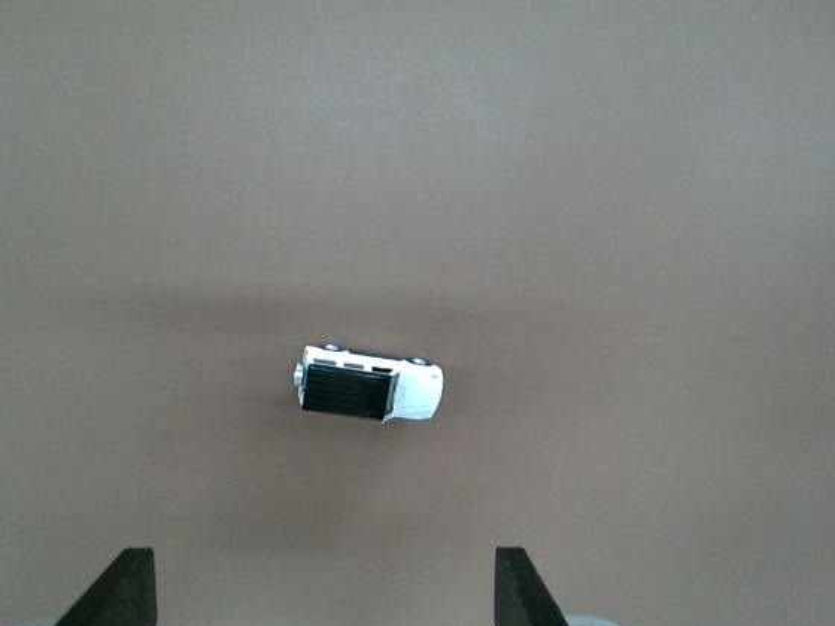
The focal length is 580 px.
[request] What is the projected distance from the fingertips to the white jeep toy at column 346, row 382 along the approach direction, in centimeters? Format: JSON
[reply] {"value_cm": 31.7}
